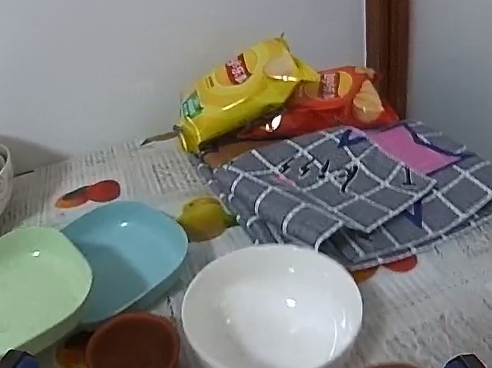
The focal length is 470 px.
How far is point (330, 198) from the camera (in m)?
0.45
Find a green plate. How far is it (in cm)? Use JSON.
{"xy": [20, 292], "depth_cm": 37.7}
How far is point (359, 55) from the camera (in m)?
0.74
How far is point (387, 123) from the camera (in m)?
0.54
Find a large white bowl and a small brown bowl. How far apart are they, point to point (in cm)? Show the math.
Large white bowl: pixel (272, 319), depth ≈ 35.7 cm
Small brown bowl: pixel (133, 350), depth ≈ 34.5 cm
Offset in the image plane ≈ 11.0 cm
Depth offset = 35.7 − 34.5 = 1.2 cm
Straight-line distance = √(offset in the image plane² + depth offset²) = √(11.0² + 1.2²) = 11.1 cm
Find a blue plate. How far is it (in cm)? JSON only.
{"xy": [133, 247], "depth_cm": 45.0}
